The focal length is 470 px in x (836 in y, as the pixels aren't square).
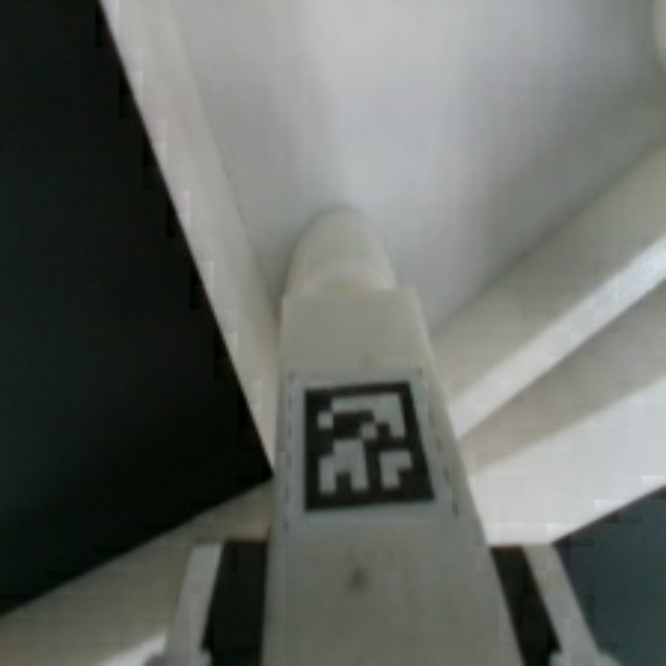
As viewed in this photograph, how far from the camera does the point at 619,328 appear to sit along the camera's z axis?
0.447ft

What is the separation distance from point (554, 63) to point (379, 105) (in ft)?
0.166

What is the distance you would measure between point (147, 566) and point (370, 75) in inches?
4.47

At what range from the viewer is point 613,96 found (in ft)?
0.454

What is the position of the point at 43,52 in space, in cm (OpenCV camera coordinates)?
(-8.0, -4.2, 12.8)

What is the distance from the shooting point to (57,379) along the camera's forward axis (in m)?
0.148

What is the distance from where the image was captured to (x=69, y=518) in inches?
6.27

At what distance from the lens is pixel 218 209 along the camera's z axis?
122 mm

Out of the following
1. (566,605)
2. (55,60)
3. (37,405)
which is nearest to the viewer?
(566,605)

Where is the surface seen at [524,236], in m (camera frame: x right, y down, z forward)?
(0.058, -0.016, 0.146)

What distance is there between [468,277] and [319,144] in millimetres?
52

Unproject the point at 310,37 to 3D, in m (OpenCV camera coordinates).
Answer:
(-0.007, -0.045, 0.130)

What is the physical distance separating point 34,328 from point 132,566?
0.173 feet

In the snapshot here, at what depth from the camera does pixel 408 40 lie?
0.432 feet

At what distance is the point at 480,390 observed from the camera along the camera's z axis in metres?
0.131

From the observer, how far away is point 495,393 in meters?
0.131

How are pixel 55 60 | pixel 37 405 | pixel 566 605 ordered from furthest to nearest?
pixel 37 405 > pixel 55 60 > pixel 566 605

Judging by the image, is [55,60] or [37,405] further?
[37,405]

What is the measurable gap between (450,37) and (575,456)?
7.5 centimetres

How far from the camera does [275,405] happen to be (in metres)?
0.125

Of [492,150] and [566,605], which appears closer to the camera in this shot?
[566,605]

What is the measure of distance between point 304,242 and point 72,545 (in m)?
0.101
